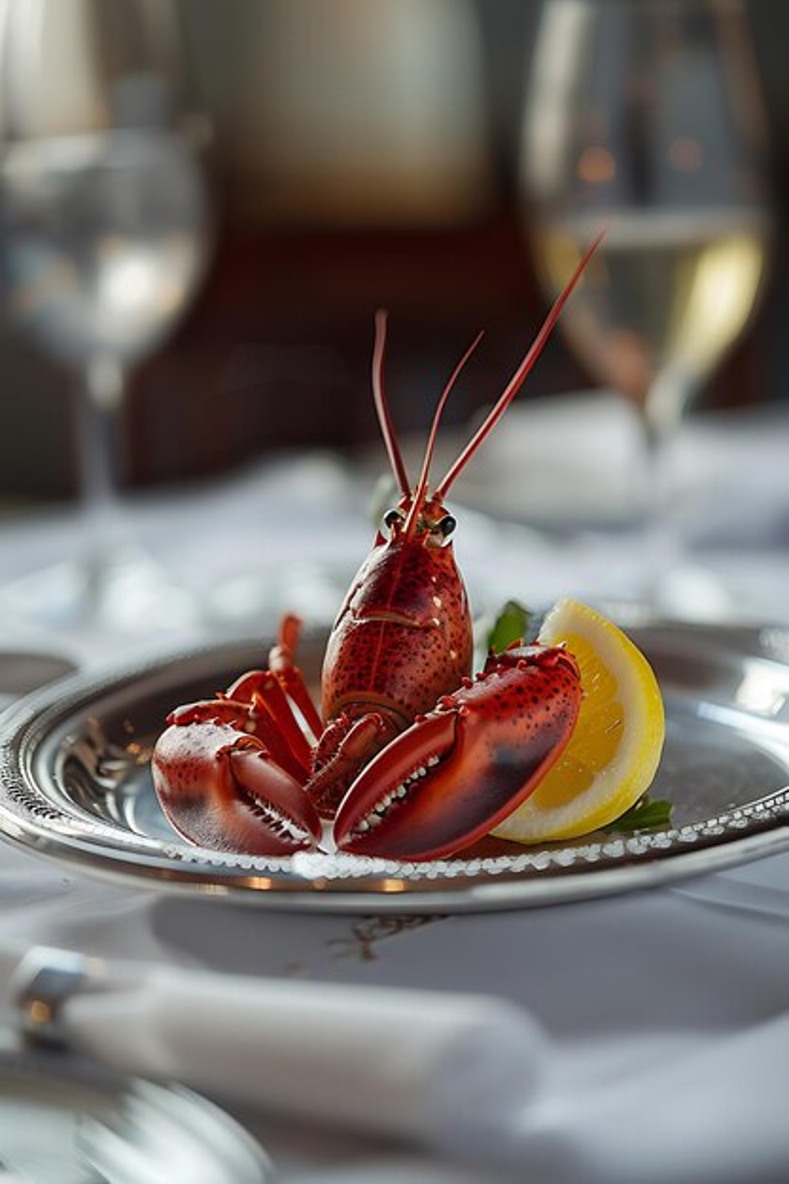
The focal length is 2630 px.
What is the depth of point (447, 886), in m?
0.693
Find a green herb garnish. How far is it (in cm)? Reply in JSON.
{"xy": [642, 816], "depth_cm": 80.8}
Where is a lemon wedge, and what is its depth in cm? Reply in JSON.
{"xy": [596, 732], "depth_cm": 83.6}
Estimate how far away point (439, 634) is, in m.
0.906
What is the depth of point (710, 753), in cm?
88.0
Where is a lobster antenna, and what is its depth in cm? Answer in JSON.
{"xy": [517, 375], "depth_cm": 89.6}
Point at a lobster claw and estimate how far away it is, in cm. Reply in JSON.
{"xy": [464, 761], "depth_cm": 77.4}
